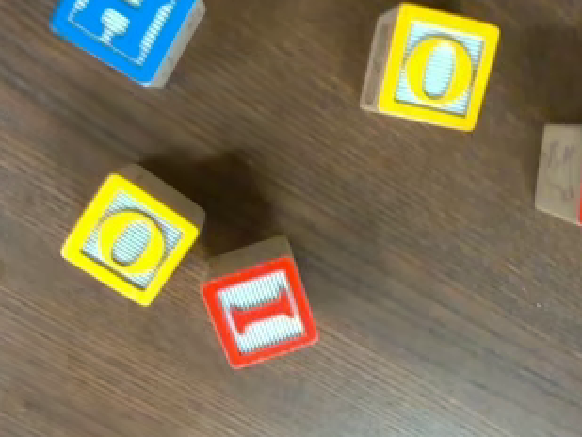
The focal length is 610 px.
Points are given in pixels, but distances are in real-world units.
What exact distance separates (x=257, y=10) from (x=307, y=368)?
0.125 m

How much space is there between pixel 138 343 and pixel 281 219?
68mm

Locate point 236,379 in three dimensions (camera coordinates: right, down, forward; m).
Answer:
(-0.020, 0.060, 0.224)

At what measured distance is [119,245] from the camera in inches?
7.15

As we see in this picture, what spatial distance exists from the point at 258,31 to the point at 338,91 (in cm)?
3.2

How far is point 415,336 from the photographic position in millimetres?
224

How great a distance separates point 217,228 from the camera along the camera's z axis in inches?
8.37

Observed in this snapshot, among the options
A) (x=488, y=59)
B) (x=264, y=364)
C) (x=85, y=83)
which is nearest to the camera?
(x=488, y=59)

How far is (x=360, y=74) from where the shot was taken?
0.675 feet

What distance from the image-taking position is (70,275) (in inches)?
8.38

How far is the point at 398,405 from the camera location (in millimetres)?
229

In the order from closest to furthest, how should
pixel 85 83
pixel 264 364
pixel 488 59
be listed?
pixel 488 59 → pixel 85 83 → pixel 264 364

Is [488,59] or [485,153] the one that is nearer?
[488,59]

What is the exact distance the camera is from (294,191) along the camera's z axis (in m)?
0.212

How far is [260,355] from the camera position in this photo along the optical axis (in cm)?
19.1

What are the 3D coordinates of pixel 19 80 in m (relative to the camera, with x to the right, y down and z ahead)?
(-0.086, -0.044, 0.200)

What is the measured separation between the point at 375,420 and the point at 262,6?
6.06 inches

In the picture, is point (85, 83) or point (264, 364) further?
point (264, 364)

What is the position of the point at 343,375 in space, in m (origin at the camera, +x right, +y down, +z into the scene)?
(0.020, 0.059, 0.226)

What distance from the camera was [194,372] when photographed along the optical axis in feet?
0.729

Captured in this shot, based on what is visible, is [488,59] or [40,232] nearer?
[488,59]

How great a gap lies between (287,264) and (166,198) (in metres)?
0.042

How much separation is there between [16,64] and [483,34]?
0.143m
